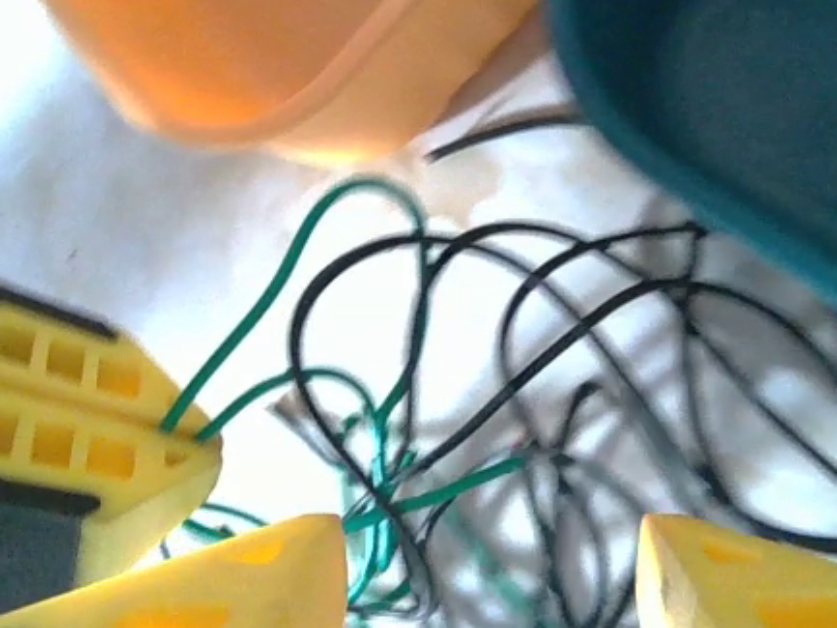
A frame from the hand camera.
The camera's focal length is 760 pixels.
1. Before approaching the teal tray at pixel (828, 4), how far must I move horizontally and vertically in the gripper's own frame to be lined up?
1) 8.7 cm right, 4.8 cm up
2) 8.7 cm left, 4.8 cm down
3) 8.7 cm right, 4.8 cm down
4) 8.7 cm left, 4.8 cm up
1
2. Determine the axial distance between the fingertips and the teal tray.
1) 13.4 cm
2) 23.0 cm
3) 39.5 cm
1
